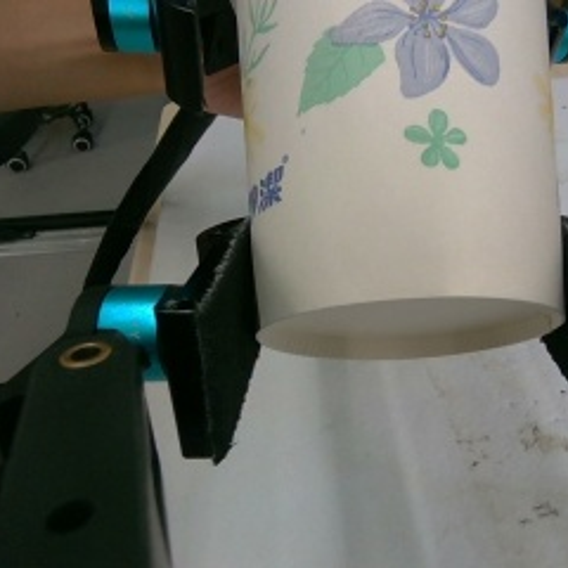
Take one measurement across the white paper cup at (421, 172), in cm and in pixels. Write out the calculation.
Physical size ≈ 4.7 cm
Edge pixels: (254, 183), (552, 164)
Size in pixels = √((552 − 254)² + (183 − 164)²) = 299 px
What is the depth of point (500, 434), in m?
0.219
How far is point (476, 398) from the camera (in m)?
0.233
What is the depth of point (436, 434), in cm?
22.0
